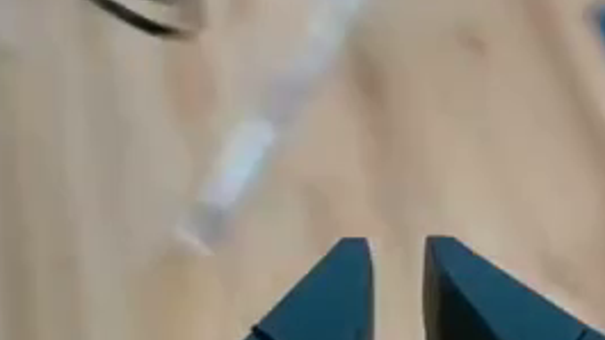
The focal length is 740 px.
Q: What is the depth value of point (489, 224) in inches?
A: 15.8
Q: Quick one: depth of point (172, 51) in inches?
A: 21.0
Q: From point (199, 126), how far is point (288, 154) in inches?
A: 2.9
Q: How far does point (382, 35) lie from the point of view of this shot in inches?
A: 18.0
